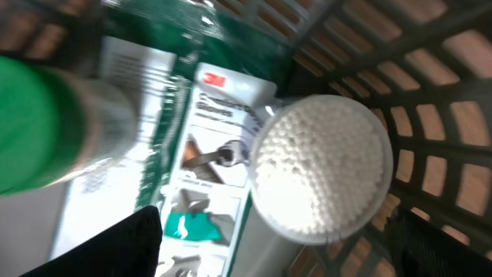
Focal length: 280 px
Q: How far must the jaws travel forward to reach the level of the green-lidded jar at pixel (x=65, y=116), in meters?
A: That'd be 0.050 m.
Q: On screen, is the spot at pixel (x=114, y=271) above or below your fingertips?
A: In the picture, the spot at pixel (x=114, y=271) is below the fingertips.
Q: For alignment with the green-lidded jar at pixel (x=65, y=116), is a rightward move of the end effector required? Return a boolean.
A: False
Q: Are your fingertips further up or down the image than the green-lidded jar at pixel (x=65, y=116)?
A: In the image, the fingertips appear further down.
